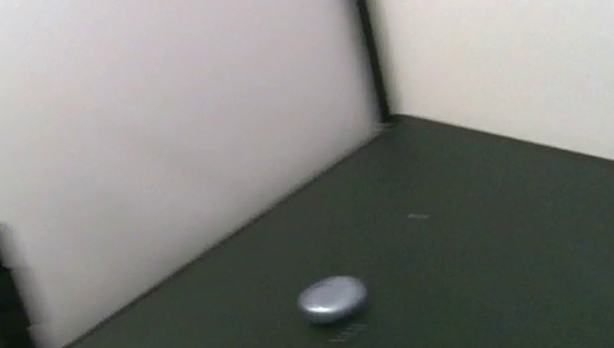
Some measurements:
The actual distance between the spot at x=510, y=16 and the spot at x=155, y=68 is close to 44.4 cm.
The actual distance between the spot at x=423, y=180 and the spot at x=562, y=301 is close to 26.8 cm.
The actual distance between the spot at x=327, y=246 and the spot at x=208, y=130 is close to 23.8 cm.
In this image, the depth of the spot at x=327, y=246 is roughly 72.3 cm.
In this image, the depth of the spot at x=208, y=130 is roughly 80.7 cm.
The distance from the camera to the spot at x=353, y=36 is 94.9 cm.
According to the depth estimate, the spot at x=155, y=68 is 73.9 cm from the camera.
